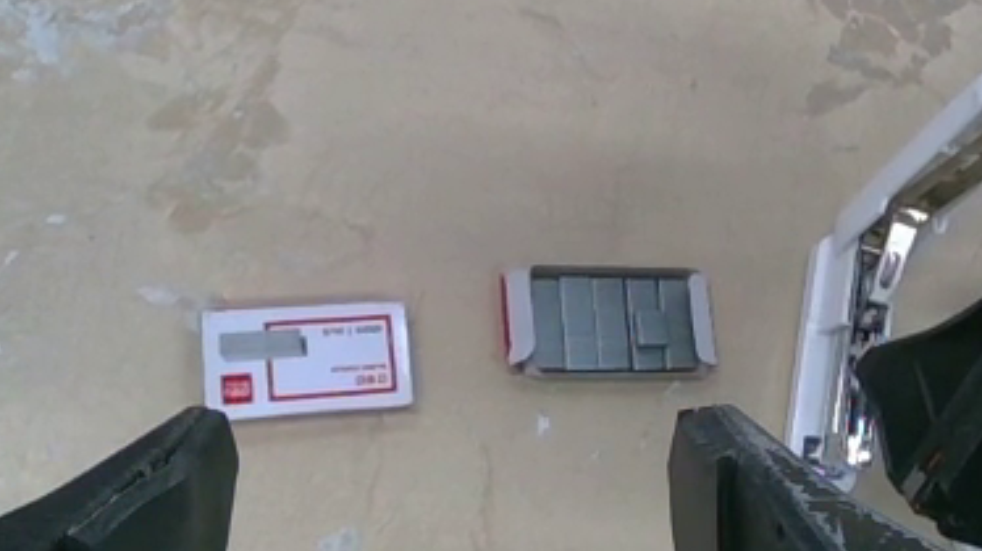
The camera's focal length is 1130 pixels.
The object referred to as the small box @ <298, 360> is roughly 2.6 inches long.
The small box @ <298, 360> is approximately 1.4 inches in width.
